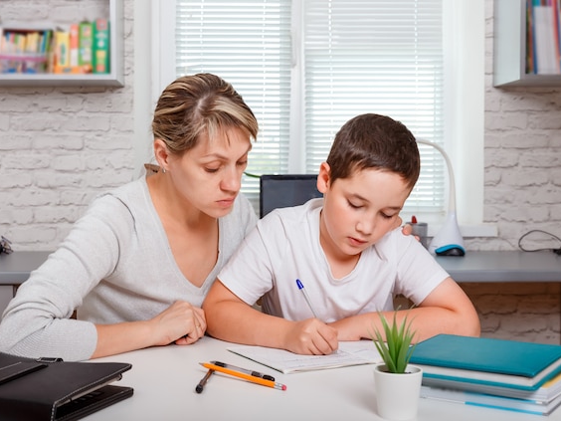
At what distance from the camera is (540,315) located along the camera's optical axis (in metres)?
3.36

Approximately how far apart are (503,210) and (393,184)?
6.58 feet

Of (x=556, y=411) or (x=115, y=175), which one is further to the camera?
(x=115, y=175)

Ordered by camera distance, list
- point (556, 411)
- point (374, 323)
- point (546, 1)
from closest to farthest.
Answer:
point (556, 411), point (374, 323), point (546, 1)

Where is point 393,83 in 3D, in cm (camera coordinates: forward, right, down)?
(335, 52, -59)

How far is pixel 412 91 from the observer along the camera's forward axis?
3.36 metres

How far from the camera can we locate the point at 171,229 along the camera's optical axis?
1691mm

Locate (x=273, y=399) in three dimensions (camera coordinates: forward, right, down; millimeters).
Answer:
(1045, -11, 273)

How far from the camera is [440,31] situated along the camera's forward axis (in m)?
3.34

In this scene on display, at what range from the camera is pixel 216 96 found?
156cm

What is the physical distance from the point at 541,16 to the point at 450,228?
93 centimetres

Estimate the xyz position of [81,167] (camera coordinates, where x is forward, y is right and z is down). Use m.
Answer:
(3.16, -0.87, -0.19)

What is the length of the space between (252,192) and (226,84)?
5.50 ft

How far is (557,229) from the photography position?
3.29 m

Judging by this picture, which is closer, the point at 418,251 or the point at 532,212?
the point at 418,251

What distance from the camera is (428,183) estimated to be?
11.1 feet

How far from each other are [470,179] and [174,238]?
6.43 ft

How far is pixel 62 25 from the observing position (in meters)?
3.03

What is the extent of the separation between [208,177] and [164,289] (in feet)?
0.94

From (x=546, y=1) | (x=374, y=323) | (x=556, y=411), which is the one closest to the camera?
(x=556, y=411)

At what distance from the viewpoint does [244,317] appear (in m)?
1.44

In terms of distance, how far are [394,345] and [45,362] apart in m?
0.53
